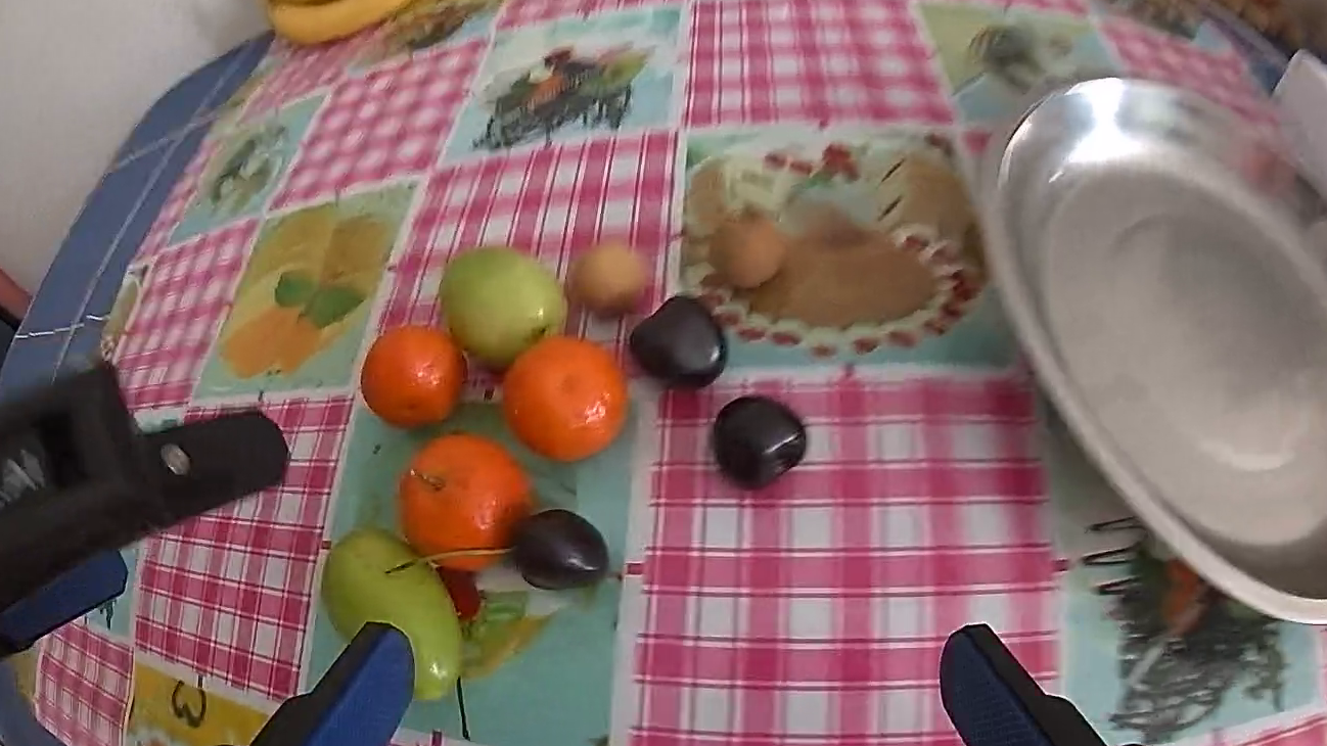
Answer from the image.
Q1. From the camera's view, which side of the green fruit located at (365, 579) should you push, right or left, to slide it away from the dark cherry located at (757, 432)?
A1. Right

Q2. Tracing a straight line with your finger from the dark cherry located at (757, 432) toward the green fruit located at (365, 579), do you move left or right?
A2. Left

